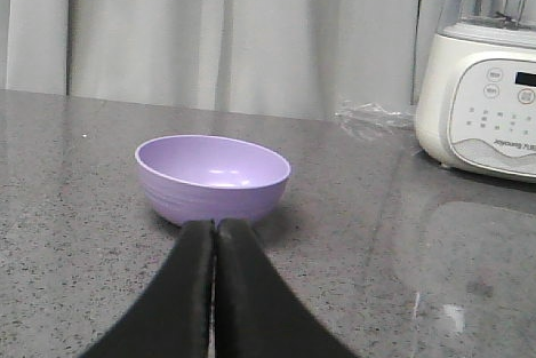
Prompt: How far is the lavender bowl from my fingertips (cm)?
Response: Around 30.2 centimeters

